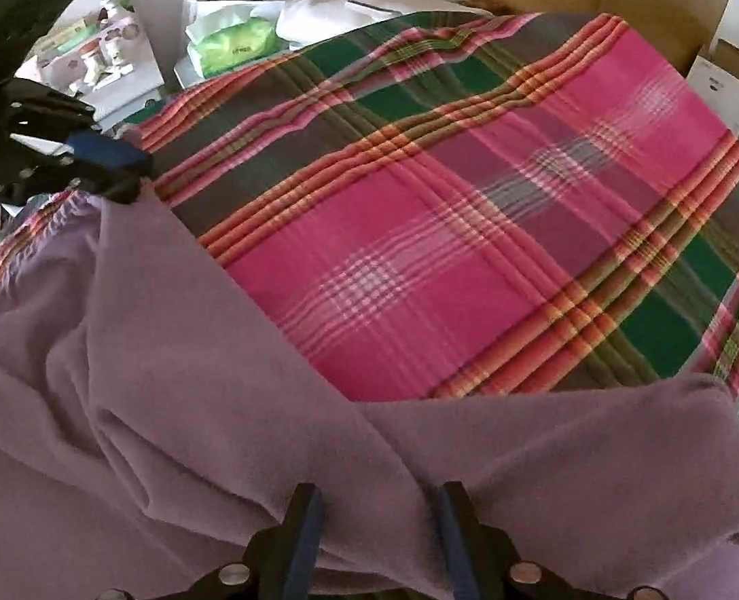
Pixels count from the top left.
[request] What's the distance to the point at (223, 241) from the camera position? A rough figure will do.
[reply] About 0.21 m from the camera.
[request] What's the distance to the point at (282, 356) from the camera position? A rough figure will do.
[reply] About 0.15 m from the camera.
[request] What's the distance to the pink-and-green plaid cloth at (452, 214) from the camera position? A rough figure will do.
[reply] About 0.21 m from the camera.
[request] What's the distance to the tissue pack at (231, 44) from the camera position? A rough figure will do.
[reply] About 0.55 m from the camera.
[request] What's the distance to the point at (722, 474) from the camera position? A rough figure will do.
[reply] About 0.11 m from the camera.
